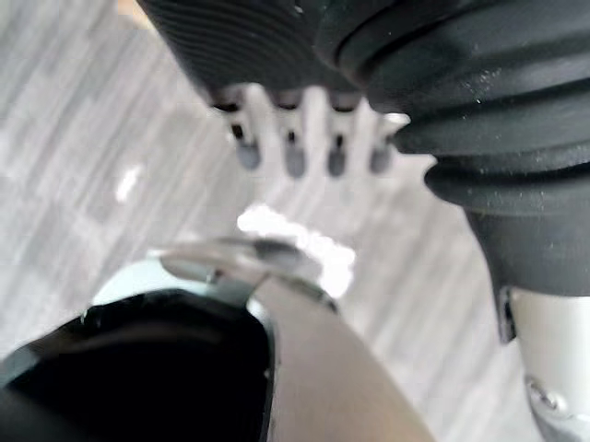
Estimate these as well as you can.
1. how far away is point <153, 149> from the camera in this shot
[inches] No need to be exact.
21 inches
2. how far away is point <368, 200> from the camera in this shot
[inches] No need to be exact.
22 inches
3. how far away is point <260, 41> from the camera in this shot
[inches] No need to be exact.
3 inches
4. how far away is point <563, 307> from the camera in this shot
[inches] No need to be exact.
2 inches
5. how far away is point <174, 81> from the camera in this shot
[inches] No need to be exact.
21 inches
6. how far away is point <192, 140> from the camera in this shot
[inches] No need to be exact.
21 inches
